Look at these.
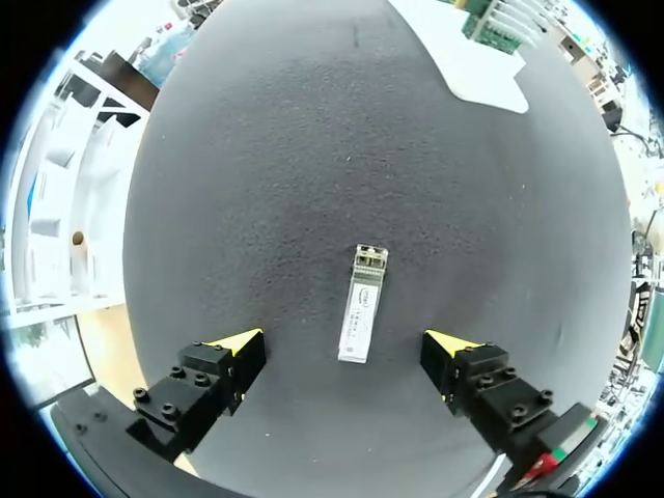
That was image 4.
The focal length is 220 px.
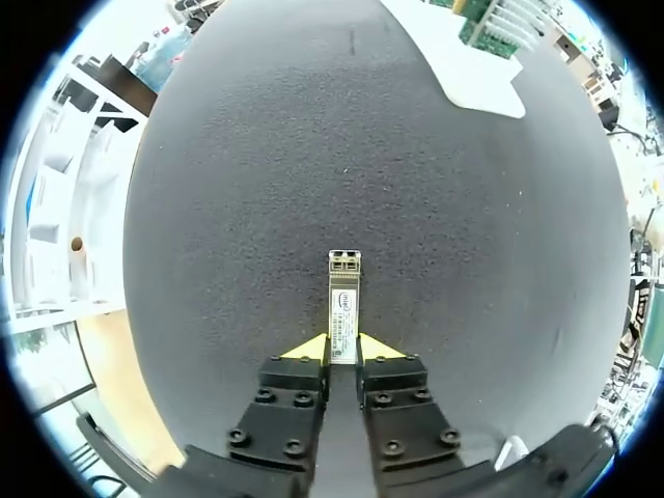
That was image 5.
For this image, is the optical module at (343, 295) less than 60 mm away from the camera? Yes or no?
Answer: no
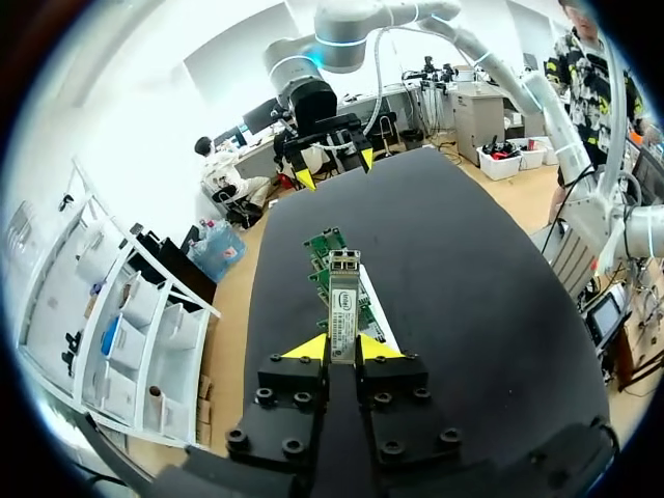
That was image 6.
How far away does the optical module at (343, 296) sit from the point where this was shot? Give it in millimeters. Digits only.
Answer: 120
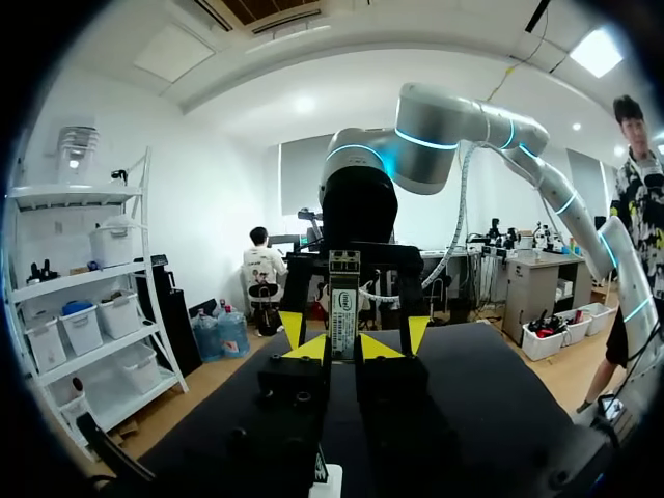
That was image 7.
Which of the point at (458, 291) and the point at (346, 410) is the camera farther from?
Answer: point at (458, 291)
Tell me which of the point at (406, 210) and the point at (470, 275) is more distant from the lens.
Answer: point at (406, 210)
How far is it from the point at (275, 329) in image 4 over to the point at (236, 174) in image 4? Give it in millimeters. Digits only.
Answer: 88
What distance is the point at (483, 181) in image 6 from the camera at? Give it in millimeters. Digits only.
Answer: 1567
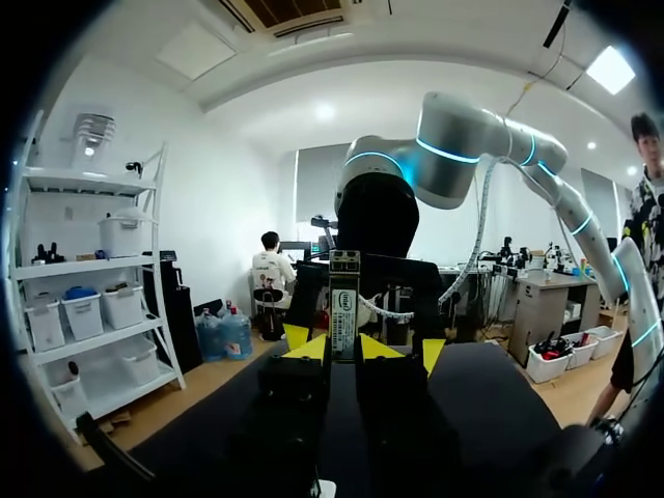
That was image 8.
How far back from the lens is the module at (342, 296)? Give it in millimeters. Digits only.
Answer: 135
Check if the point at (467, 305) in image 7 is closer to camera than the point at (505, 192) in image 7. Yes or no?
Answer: yes
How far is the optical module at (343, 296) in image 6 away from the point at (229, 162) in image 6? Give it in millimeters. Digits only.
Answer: 2411
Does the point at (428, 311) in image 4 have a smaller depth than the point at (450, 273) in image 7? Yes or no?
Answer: yes
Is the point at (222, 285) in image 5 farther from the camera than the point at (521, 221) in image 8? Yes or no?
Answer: no
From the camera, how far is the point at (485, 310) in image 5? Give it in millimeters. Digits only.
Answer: 106
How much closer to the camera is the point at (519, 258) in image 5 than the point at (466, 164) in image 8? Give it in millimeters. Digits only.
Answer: 133
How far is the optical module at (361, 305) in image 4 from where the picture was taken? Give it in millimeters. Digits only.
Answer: 98
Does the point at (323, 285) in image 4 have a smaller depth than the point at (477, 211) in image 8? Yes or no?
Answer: yes
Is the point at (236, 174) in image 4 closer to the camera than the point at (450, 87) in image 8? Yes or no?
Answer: yes
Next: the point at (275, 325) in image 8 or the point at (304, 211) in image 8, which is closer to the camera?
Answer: point at (275, 325) in image 8
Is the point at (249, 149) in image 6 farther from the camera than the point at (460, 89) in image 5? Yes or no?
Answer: yes
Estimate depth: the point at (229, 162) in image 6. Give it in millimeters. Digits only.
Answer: 1960
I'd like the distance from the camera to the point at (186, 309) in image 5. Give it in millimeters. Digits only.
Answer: 107
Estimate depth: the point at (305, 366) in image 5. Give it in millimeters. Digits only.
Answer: 80
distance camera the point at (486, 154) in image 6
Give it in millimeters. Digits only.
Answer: 1485
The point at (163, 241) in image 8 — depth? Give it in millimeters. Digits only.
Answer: 1515
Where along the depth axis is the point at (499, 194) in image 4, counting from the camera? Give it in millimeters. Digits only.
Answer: 105
